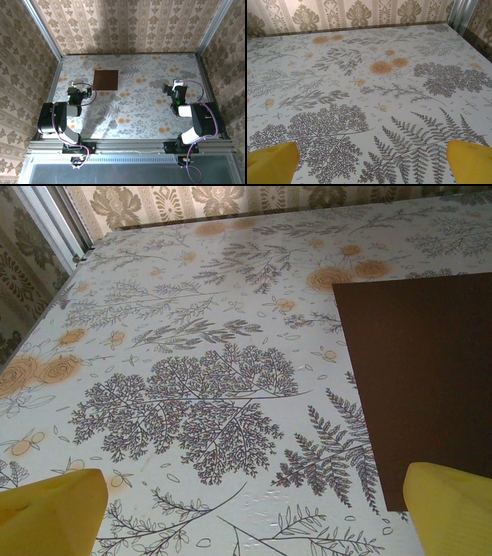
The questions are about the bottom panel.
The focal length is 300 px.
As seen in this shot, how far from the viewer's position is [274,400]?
194 mm

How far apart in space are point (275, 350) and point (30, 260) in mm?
354

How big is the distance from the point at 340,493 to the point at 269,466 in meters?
0.04

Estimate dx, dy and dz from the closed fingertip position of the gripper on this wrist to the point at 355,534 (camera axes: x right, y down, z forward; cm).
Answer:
(4.8, 4.2, 4.6)

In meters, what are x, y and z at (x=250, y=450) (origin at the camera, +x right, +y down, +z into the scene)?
(0.001, 0.045, 0.174)

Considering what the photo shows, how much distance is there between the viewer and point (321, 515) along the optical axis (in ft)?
0.48

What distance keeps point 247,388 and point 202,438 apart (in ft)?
0.15

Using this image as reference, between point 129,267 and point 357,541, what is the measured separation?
336 mm

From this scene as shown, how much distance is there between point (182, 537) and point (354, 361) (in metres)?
0.15

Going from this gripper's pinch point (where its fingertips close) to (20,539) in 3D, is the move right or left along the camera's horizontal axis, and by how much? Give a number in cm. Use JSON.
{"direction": "left", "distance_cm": 5.0}

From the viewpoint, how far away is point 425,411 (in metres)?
0.18

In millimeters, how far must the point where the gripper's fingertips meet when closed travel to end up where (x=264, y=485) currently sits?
71

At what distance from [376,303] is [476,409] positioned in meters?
0.11

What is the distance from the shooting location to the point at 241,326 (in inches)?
9.68

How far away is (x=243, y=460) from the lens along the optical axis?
0.17 metres

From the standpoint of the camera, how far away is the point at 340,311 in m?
0.24

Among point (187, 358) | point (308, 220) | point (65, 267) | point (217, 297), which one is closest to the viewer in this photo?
point (187, 358)

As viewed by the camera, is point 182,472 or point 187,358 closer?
point 182,472

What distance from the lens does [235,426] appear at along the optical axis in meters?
0.18

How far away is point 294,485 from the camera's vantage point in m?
0.16

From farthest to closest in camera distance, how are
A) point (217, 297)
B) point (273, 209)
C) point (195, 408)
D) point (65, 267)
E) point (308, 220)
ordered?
point (65, 267) → point (273, 209) → point (308, 220) → point (217, 297) → point (195, 408)

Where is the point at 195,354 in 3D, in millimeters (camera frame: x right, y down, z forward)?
(-41, -13, 231)

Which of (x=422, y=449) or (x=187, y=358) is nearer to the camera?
(x=422, y=449)

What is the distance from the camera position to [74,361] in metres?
0.24

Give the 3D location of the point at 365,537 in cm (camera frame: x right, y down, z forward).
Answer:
(5.4, 7.7, 13.8)

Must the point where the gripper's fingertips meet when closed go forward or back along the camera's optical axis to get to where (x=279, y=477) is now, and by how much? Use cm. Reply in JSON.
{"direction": "forward", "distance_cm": 6.8}
